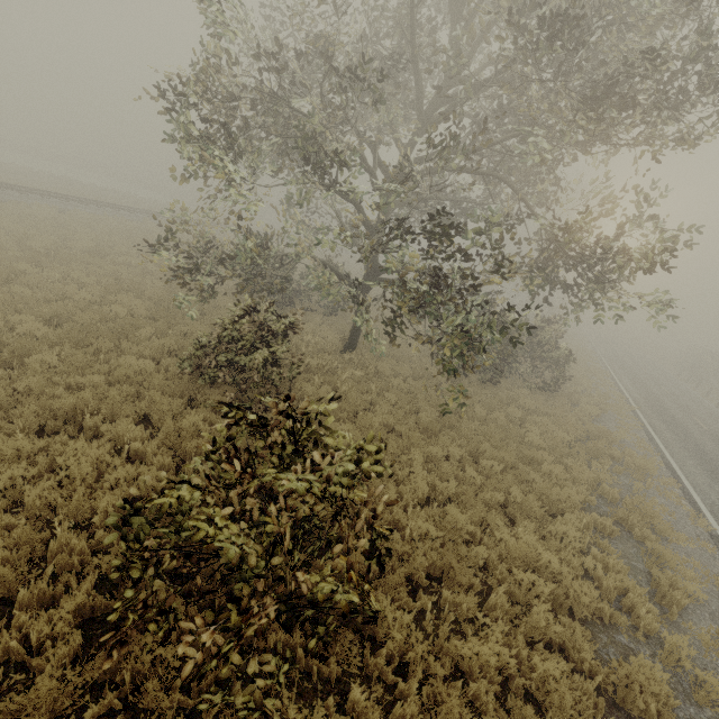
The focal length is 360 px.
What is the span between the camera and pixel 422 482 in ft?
25.2

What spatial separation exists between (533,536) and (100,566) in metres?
7.45

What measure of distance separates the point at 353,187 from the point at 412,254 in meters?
1.96

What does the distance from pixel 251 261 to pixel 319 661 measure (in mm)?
9322

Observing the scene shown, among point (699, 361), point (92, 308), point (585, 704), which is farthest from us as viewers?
point (699, 361)

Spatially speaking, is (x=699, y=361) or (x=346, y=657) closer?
(x=346, y=657)

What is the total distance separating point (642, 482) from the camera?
10867mm

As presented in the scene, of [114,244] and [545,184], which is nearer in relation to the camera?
[545,184]

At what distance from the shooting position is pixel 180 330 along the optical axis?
39.1 ft

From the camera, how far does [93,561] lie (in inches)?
193

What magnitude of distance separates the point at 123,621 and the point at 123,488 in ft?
8.28

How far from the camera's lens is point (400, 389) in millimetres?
13211

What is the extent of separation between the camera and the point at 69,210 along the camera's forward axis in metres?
23.4

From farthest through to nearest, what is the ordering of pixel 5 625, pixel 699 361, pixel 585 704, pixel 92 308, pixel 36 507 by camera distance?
pixel 699 361
pixel 92 308
pixel 36 507
pixel 585 704
pixel 5 625

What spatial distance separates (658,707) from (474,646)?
8.65 feet

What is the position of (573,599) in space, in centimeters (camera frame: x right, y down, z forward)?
(371, 416, 624)

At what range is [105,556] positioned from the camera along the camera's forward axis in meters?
4.59

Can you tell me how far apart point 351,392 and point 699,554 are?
962 centimetres

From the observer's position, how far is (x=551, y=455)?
415 inches

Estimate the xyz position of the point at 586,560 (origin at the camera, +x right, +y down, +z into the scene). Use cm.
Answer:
(460, 405, 726)

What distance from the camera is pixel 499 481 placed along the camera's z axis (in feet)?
29.6

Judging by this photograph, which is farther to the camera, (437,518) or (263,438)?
(437,518)

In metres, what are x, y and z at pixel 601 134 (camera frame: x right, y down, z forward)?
(6.56, -6.10, 9.74)
